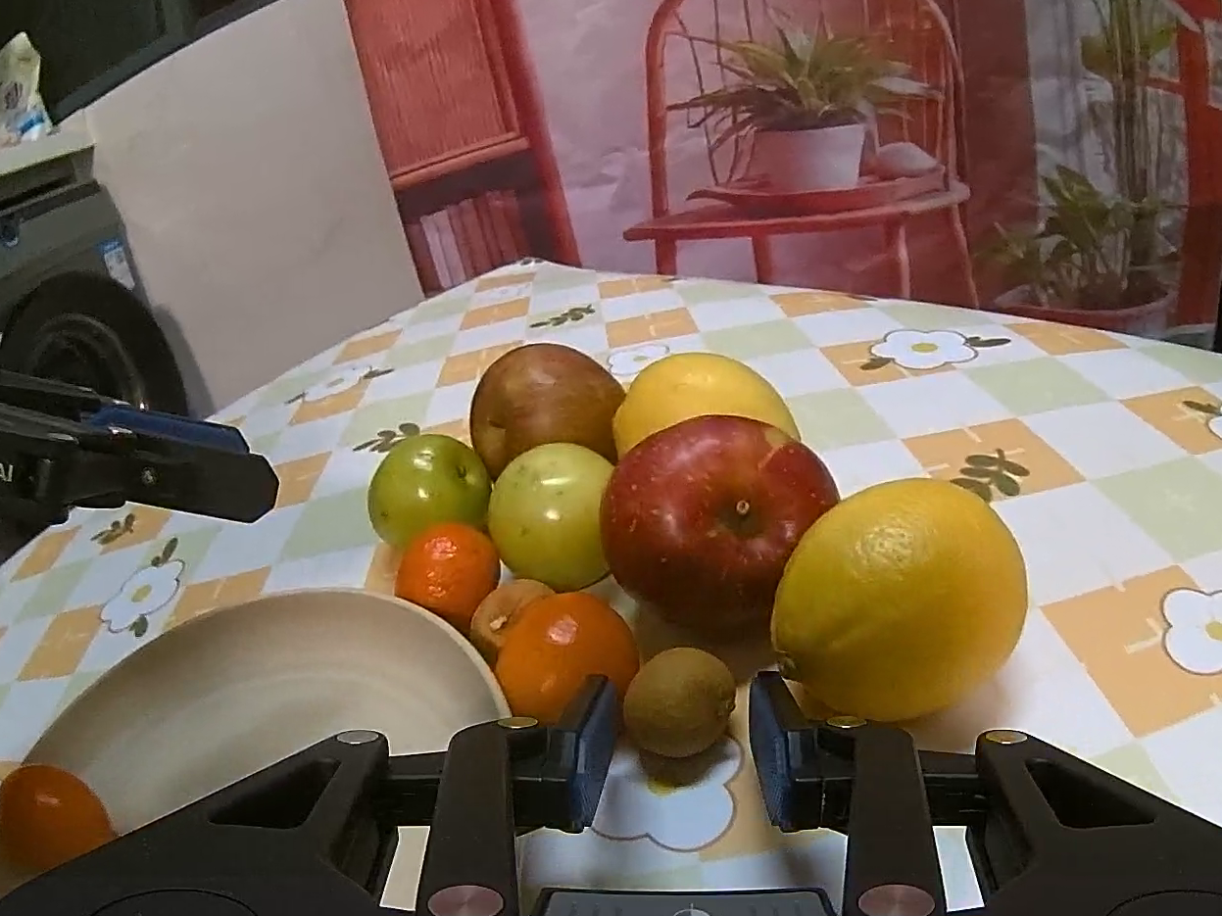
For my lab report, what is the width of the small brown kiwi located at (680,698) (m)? 0.025m.
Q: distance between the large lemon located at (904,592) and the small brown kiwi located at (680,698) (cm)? 5.8cm.
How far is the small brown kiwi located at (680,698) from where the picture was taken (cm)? 16.9cm.
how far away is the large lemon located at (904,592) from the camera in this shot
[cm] 14.9cm.
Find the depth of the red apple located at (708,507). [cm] 18.8cm.
